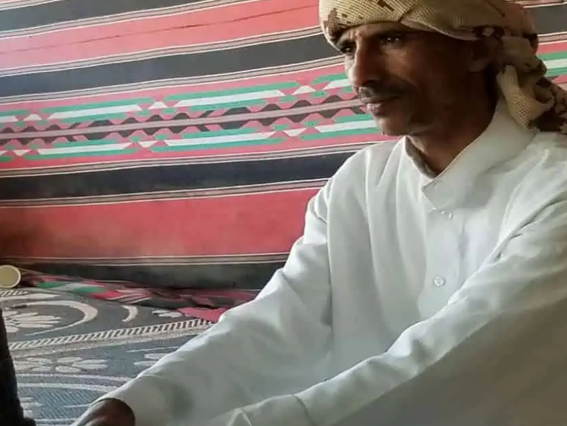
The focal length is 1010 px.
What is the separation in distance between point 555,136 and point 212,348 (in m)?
0.59

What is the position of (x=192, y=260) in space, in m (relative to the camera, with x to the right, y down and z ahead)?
(-0.33, 0.17, 3.71)

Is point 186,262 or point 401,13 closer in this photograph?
point 401,13

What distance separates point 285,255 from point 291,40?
2.36ft

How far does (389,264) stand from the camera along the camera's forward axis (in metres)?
1.57

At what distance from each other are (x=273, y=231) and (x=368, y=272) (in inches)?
73.8

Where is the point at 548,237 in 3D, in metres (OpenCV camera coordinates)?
(0.34, 0.03, 1.31)

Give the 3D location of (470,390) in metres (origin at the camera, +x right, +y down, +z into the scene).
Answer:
(0.23, 0.22, 1.25)

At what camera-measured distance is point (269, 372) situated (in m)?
1.57

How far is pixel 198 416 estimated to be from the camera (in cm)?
144

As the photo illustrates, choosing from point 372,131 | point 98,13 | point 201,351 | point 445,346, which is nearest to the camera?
point 445,346

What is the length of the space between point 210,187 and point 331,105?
24.3 inches

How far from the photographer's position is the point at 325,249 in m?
1.66

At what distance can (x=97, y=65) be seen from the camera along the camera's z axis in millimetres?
3767

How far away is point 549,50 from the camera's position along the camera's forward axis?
282 centimetres

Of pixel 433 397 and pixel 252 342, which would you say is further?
pixel 252 342

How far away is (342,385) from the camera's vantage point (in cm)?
123

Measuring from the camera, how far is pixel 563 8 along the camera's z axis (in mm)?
2784

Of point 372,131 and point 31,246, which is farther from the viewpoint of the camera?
point 31,246

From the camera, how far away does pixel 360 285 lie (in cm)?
160

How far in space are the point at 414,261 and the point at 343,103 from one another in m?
1.70

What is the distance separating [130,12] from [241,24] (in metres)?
0.48

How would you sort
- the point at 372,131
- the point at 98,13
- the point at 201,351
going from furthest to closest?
the point at 98,13
the point at 372,131
the point at 201,351
